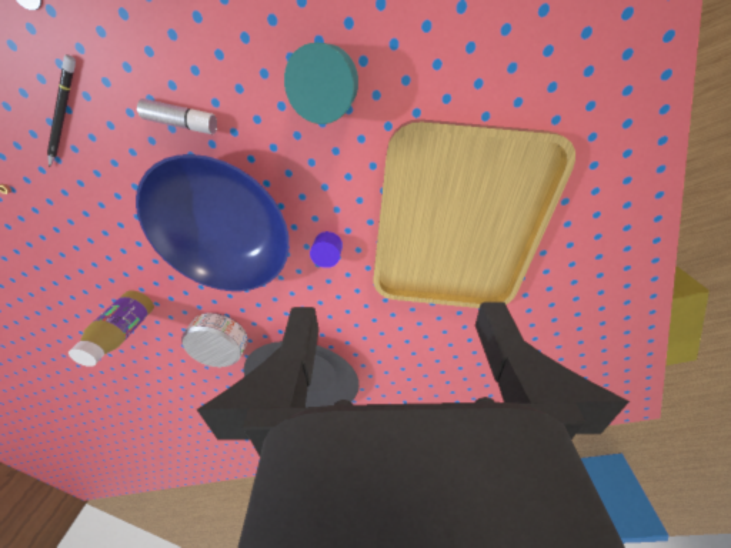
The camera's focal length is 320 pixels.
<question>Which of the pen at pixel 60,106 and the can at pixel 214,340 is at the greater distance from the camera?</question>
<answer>The can is the farther one.</answer>
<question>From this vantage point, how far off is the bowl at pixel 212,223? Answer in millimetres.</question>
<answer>Somewhere near 368 millimetres.</answer>
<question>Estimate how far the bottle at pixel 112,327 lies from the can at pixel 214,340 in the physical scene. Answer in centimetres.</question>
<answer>Around 11.9 centimetres, point to point.</answer>
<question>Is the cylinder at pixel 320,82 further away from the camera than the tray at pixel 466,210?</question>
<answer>No.</answer>
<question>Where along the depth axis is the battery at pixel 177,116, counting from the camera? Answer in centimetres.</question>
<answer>Roughly 29.0 centimetres from the viewpoint.</answer>
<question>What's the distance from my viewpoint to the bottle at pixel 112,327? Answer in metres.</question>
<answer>Roughly 0.395 metres from the viewpoint.</answer>
